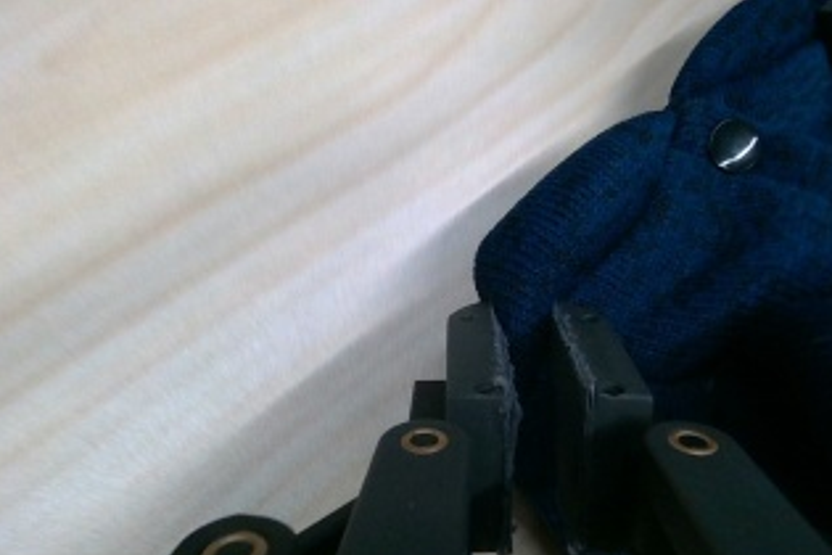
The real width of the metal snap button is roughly 1.1 cm.
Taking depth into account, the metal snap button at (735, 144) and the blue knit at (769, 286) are 3.6 cm apart.
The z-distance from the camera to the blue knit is 11.2 cm.
